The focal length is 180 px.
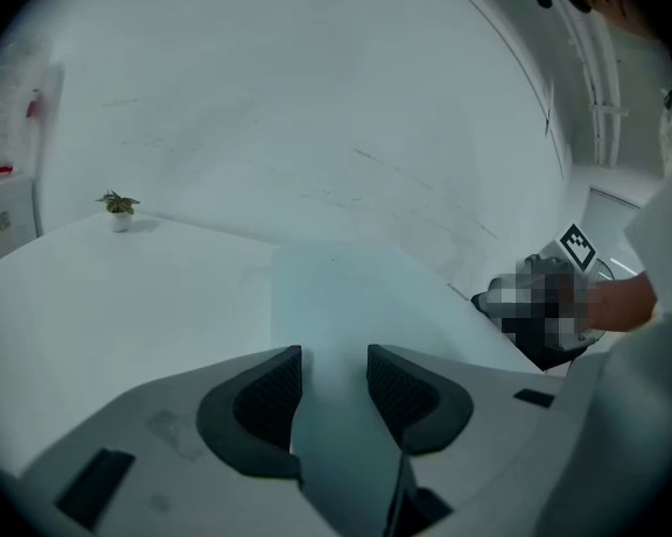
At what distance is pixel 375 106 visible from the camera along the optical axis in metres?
0.37

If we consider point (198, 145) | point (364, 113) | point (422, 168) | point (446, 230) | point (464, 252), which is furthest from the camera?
point (464, 252)

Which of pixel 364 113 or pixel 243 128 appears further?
pixel 364 113

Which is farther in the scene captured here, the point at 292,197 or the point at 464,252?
the point at 464,252

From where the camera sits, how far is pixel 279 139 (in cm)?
36.3

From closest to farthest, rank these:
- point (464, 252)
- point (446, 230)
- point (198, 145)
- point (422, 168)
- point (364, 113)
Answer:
point (198, 145)
point (364, 113)
point (422, 168)
point (446, 230)
point (464, 252)

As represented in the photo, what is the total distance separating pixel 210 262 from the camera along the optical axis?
0.32 m

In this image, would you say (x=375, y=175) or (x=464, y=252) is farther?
(x=464, y=252)

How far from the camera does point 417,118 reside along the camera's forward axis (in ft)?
1.36

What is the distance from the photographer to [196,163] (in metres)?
0.33

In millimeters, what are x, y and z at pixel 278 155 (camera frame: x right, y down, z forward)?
(-145, -286, 382)

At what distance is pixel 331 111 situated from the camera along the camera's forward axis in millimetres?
359

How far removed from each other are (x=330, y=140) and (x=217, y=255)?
0.40 meters

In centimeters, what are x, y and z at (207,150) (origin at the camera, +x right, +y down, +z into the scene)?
(-31.7, -28.8, 32.1)

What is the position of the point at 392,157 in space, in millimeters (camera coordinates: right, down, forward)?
(173, -333, 463)

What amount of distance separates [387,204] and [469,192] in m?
0.42

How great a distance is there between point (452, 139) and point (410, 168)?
0.23 metres

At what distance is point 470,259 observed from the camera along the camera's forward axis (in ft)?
2.64

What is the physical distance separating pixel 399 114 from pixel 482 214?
628 millimetres

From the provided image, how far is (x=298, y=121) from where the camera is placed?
0.35 metres

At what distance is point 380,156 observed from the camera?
17.81 inches

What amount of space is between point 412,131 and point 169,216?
0.75 meters

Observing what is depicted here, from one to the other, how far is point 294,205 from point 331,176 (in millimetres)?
131
